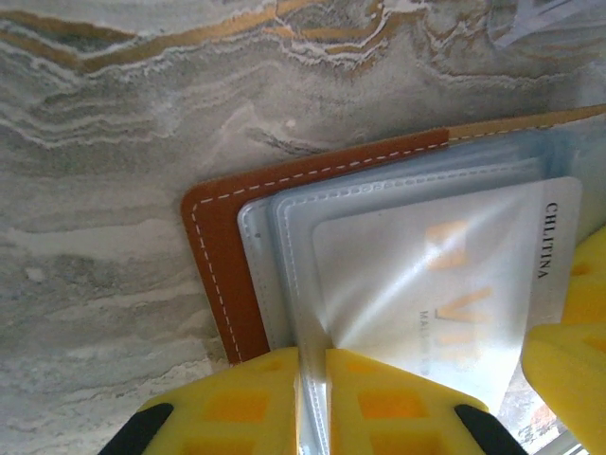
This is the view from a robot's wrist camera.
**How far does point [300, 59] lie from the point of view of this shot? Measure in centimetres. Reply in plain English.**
Along the camera's viewing axis, point [300, 59] is 6.9 centimetres out.

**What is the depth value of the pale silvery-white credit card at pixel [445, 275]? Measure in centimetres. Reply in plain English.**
The camera sees the pale silvery-white credit card at pixel [445, 275] at a depth of 8.5 centimetres.

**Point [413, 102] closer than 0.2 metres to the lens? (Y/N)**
Y

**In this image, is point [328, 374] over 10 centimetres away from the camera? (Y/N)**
N

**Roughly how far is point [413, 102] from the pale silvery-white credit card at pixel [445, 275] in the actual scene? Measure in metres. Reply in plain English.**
The real-world distance between point [413, 102] and the pale silvery-white credit card at pixel [445, 275] is approximately 0.040 metres.

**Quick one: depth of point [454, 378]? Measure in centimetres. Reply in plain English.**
The distance from the camera to point [454, 378] is 10.1 centimetres.

